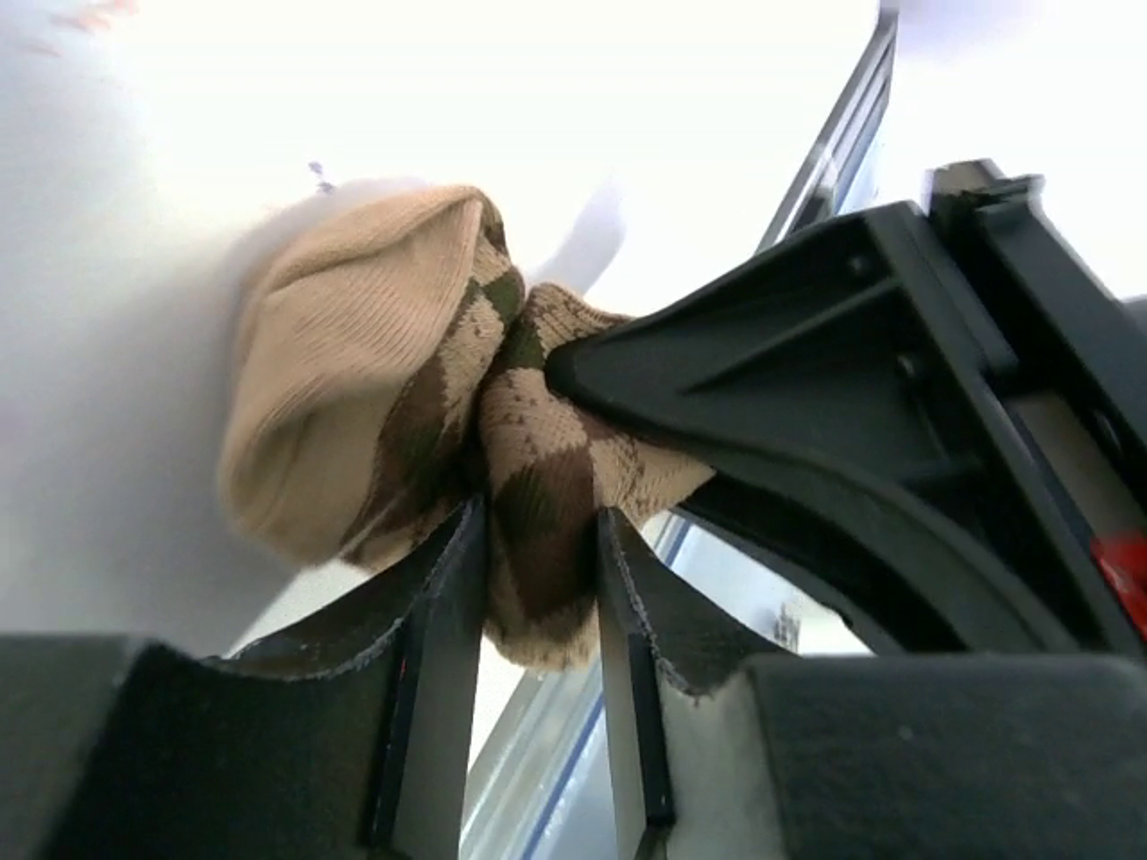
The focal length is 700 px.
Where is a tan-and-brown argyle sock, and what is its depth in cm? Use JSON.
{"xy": [391, 395], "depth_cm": 12.0}
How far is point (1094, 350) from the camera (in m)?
0.11
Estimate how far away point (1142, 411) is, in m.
0.10
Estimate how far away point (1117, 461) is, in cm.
10.8
